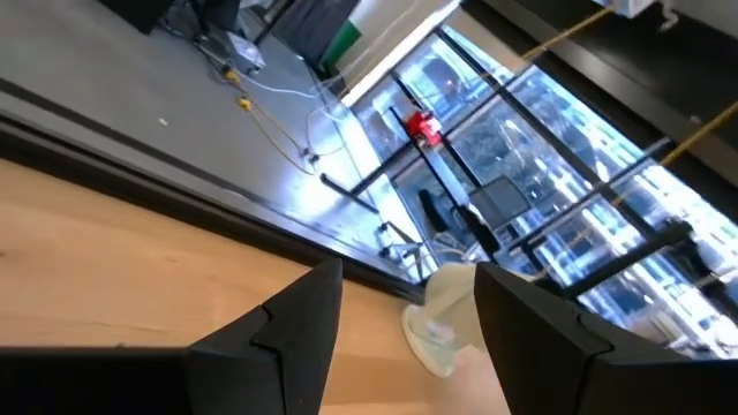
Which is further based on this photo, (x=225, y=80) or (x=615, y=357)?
(x=225, y=80)

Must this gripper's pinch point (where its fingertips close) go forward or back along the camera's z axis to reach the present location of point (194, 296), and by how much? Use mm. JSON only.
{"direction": "forward", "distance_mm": 154}

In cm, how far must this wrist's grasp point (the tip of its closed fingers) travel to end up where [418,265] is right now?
331.7

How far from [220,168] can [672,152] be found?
325.6 centimetres

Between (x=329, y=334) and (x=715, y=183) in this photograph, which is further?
(x=715, y=183)

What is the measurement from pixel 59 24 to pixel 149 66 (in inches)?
16.82

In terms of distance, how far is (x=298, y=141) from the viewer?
3.21 m

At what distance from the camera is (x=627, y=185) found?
10.283 ft

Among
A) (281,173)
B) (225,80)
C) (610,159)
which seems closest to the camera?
(281,173)

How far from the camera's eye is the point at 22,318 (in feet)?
0.59

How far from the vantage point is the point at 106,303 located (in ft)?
0.70

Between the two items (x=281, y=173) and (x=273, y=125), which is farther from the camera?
(x=273, y=125)

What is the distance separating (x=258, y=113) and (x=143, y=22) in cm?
93.3

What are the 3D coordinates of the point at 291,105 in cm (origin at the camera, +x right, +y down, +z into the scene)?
(-80.2, -104.8, 368.5)

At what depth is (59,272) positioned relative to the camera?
0.668ft

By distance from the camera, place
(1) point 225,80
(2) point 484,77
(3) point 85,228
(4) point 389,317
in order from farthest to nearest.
(2) point 484,77 > (1) point 225,80 > (4) point 389,317 > (3) point 85,228

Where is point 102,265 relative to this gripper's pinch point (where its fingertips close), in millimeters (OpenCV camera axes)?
(-175, 14, 116)

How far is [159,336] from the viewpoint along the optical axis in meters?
0.23

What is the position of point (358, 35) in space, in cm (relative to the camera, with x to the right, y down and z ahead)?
(-20.0, -247.3, 521.2)

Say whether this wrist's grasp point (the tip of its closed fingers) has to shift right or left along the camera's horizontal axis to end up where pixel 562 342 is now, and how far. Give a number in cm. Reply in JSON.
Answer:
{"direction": "right", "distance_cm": 2.3}

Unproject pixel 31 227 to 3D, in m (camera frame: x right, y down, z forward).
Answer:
(-0.191, 0.009, 0.207)

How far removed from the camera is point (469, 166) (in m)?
4.30

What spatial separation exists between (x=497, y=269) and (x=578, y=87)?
421.2cm

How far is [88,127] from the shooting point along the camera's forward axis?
1463 millimetres

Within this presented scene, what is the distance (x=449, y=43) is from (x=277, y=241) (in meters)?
5.22

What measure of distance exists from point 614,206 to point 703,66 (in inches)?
47.90

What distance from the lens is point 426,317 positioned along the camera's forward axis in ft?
1.58
